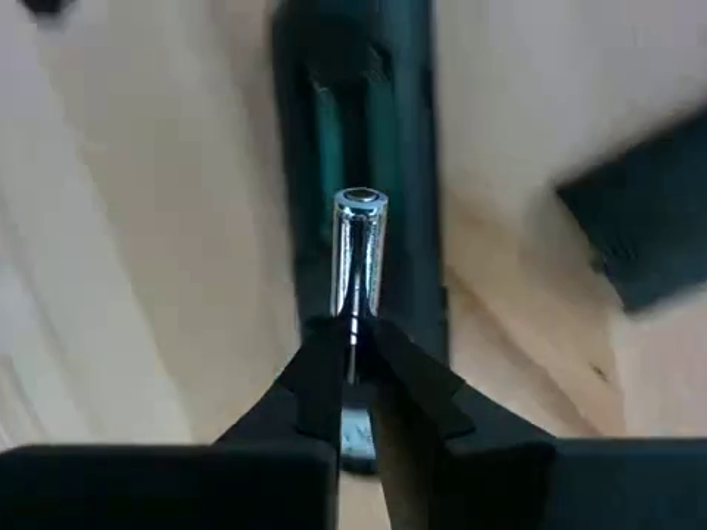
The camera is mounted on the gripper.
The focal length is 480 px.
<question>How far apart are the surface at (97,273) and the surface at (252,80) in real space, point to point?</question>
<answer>8.5cm</answer>
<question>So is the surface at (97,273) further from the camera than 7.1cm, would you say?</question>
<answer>yep</answer>
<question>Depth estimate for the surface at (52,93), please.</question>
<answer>14.5cm</answer>
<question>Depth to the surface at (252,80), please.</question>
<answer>13.5cm</answer>
